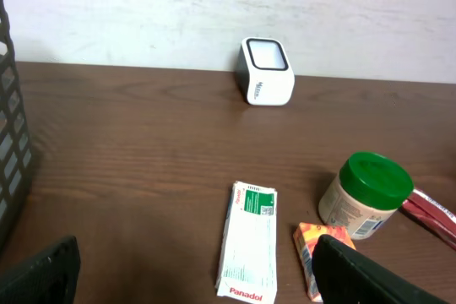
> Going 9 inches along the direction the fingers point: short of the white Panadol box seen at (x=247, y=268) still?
no
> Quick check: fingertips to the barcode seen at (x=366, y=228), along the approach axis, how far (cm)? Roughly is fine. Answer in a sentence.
The forward offset of the barcode seen at (x=366, y=228) from the gripper's fingertips along the tool axis is 16 centimeters.
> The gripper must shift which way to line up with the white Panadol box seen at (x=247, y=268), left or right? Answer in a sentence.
In this image, the white Panadol box seen at (x=247, y=268) sits on the gripper's right.
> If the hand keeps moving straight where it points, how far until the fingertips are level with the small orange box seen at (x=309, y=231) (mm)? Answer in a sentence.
The remaining forward travel before the fingers are even with the small orange box seen at (x=309, y=231) is 151 millimeters.
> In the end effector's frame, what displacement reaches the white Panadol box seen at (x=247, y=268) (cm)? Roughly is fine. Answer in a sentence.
You'd move 5 centimeters to the right, 14 centimeters down and 11 centimeters forward.
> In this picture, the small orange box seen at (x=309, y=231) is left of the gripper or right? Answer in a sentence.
To bring the tool in line with the small orange box seen at (x=309, y=231), nudge it right.
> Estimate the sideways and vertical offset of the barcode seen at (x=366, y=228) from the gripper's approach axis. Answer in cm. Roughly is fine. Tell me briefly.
You'd move 19 centimeters to the right and 13 centimeters down.
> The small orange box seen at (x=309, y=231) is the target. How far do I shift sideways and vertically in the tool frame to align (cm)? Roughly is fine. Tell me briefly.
Move 12 centimeters to the right and 13 centimeters down.
